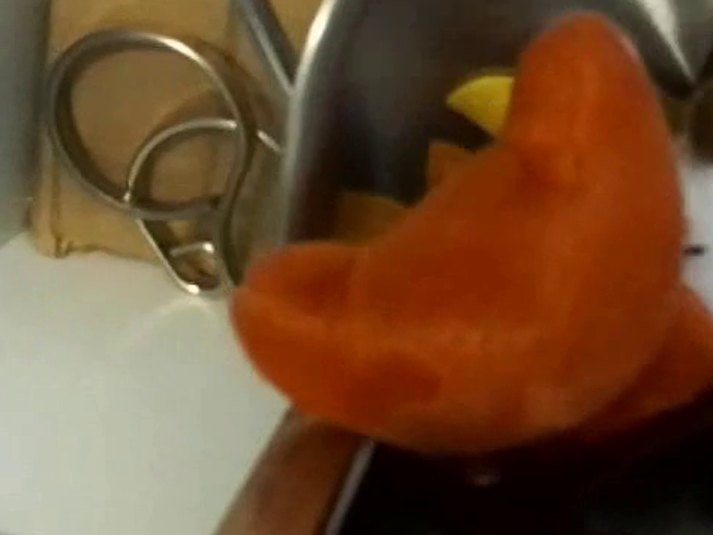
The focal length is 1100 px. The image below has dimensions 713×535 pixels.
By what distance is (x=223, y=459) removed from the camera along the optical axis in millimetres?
162

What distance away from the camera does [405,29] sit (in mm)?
179

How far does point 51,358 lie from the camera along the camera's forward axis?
0.573 ft

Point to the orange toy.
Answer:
(510, 297)

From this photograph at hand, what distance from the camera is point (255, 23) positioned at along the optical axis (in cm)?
18.6

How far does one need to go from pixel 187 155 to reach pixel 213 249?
17mm

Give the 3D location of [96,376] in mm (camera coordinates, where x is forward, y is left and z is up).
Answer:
(173, 37, -16)

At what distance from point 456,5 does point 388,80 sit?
0.016m

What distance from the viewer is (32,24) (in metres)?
0.203

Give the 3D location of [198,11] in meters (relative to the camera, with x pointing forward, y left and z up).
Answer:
(0.192, 0.025, 0.042)

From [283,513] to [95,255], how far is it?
0.108 m

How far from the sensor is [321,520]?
0.113 meters

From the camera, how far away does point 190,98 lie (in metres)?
0.200

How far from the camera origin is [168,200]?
21.0 centimetres
